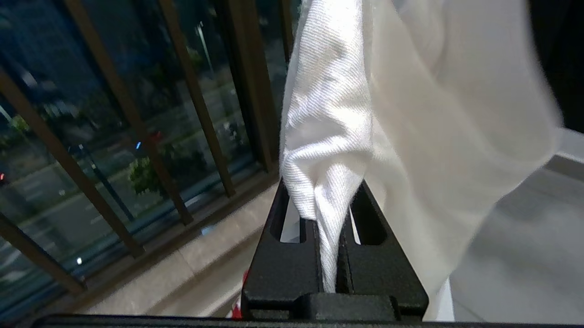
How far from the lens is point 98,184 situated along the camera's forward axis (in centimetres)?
60.2

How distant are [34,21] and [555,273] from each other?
1349mm

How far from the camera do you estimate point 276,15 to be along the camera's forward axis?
694 mm

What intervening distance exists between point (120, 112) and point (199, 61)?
19.0cm

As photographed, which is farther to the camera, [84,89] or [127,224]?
[127,224]

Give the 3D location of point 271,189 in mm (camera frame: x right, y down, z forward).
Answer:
(-65, 65, 882)

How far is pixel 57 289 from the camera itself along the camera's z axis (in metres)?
0.635

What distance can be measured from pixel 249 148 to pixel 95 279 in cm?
48.6

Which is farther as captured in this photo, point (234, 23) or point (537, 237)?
point (537, 237)

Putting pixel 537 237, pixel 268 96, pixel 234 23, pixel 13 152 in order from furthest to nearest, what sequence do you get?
1. pixel 537 237
2. pixel 268 96
3. pixel 234 23
4. pixel 13 152

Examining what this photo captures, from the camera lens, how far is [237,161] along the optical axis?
0.846 metres

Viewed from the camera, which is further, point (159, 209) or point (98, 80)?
point (159, 209)

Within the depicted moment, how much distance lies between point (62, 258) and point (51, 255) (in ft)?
0.075

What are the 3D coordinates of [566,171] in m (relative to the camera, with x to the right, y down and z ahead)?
(1.053, 0.015, 1.138)

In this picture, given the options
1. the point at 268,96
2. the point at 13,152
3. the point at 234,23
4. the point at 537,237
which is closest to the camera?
the point at 13,152

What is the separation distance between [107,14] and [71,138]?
226 millimetres

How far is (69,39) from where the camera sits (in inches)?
18.40

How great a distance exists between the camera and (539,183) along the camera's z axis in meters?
1.128

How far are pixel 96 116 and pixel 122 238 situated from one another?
277 mm

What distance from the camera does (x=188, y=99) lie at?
25.54 inches

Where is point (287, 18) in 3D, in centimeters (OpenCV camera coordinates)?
(-1.4, -34.7, 69.0)

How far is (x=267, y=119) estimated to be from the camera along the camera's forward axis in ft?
2.632

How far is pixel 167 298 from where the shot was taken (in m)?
0.679
